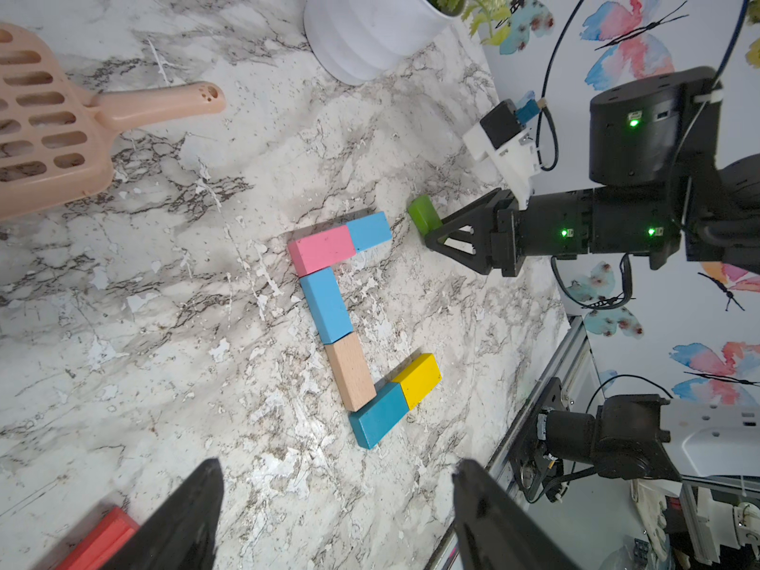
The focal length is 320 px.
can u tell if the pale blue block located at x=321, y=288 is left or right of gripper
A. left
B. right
A. left

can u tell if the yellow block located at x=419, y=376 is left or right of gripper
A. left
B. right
B. right

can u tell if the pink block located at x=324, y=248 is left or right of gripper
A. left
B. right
A. left

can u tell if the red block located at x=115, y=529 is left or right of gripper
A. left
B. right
A. left

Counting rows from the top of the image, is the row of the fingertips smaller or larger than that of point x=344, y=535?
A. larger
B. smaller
B. smaller

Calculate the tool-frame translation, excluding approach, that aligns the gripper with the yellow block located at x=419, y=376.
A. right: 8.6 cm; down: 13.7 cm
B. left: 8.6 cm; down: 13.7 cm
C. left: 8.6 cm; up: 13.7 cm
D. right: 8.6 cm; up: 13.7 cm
A. right: 8.6 cm; down: 13.7 cm

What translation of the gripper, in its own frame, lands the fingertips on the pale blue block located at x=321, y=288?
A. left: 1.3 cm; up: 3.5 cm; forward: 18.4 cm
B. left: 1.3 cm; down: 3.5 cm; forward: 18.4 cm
B. left: 1.3 cm; down: 3.5 cm; forward: 18.4 cm

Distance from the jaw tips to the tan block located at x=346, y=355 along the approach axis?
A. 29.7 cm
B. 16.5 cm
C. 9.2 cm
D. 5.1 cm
B. 16.5 cm

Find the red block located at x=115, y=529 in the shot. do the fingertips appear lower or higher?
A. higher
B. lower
A. higher

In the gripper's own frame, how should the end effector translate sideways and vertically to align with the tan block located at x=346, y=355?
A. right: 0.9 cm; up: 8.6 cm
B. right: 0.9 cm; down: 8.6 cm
B. right: 0.9 cm; down: 8.6 cm

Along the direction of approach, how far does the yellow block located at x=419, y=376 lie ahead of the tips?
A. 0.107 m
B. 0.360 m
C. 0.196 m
C. 0.196 m

